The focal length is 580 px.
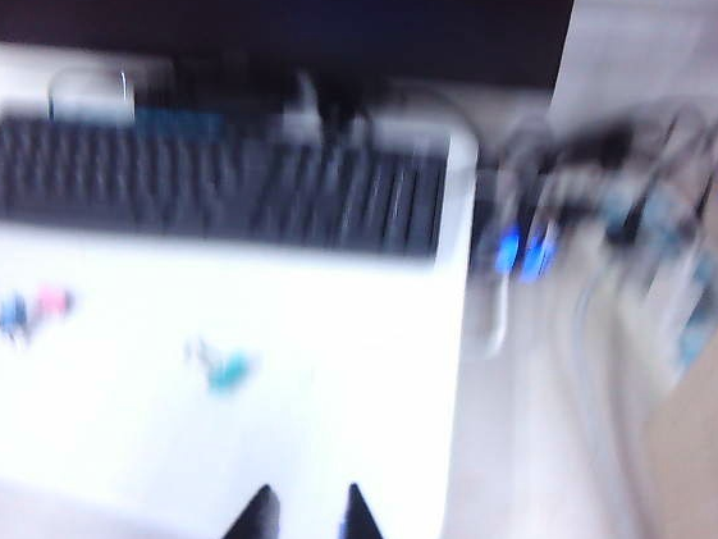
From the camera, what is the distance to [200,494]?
1.144 feet

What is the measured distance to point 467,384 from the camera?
0.462 m

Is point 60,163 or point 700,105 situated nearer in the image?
point 60,163

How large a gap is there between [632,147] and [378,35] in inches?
11.56

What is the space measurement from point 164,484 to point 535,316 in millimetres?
324

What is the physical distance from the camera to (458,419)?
0.441 metres

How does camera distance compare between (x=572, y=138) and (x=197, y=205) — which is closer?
(x=197, y=205)

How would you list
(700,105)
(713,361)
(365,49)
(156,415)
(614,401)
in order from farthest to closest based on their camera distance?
(700,105) → (365,49) → (614,401) → (156,415) → (713,361)

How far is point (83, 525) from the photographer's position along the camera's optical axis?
393 millimetres

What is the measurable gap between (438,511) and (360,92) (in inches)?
16.49

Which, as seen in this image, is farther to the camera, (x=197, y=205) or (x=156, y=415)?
(x=197, y=205)

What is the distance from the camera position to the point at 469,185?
1.783 feet

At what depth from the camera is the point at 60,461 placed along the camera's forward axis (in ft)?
1.198

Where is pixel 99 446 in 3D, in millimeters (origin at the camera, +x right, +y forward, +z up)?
(-163, 371, -111)

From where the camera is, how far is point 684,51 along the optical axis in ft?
1.795

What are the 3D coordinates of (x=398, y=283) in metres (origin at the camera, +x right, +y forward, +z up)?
(0.031, 0.459, -0.011)

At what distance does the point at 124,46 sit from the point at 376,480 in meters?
0.433

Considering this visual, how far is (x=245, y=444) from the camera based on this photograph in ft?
1.211

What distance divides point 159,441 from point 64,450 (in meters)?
0.058

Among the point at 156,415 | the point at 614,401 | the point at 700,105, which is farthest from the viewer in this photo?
the point at 700,105

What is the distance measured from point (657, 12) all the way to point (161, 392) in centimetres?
53.2

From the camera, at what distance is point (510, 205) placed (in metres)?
0.536

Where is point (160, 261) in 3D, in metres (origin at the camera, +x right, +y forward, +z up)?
(-0.163, 0.482, 0.006)
